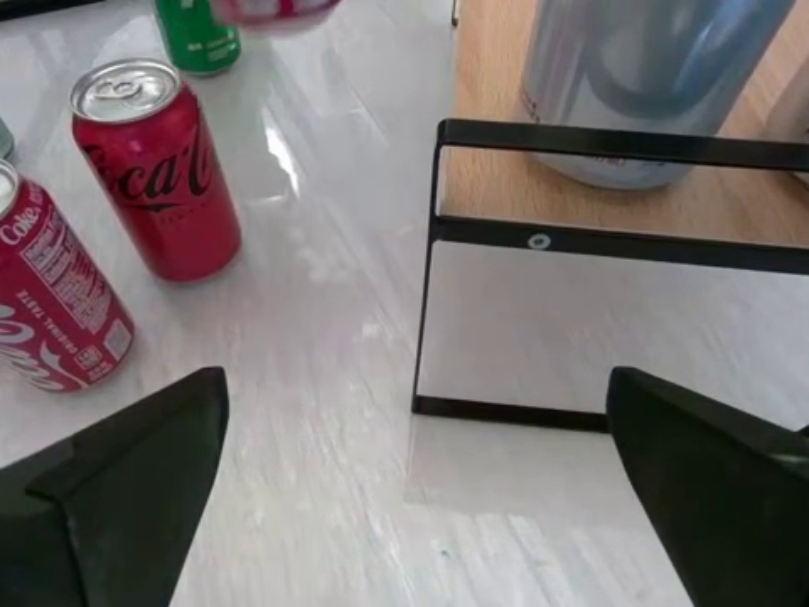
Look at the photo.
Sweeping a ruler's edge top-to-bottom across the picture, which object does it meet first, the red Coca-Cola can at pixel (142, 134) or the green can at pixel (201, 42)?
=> The green can
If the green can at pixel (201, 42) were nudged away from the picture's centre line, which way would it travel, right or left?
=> Left
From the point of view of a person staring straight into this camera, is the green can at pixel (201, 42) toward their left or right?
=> Right
